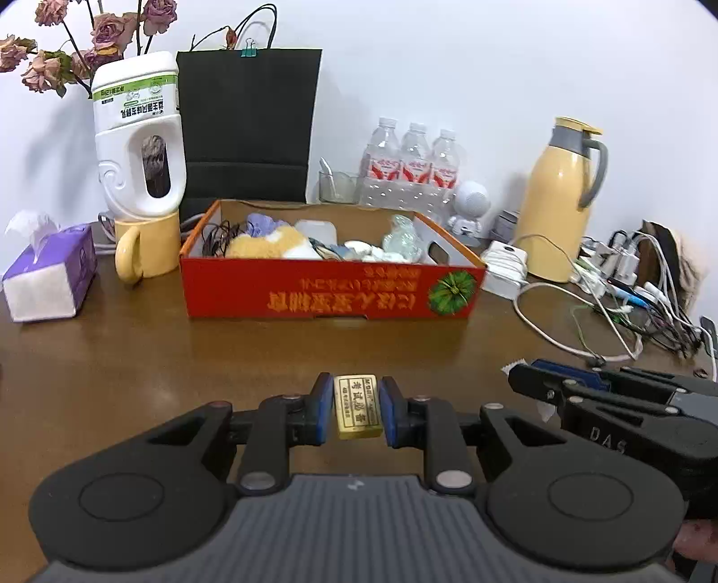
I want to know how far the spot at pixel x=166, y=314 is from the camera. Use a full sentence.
The camera depth at the spot at pixel x=166, y=314 is 31.5 cm.
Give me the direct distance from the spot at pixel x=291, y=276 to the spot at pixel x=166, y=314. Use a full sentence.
The actual distance between the spot at pixel x=291, y=276 and the spot at pixel x=166, y=314 is close to 14.6 cm.
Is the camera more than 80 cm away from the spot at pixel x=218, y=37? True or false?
False.
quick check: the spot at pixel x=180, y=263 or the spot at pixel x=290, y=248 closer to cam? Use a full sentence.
Comparing the spot at pixel x=180, y=263 with the spot at pixel x=290, y=248, the nearer to the camera is the spot at pixel x=180, y=263.
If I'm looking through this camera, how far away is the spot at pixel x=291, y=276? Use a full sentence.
Relative to the camera, the spot at pixel x=291, y=276 sits at a depth of 31.2 cm.
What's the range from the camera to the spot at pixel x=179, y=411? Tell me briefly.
The depth of the spot at pixel x=179, y=411 is 21.6 cm.
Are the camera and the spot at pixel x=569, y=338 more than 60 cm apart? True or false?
False.
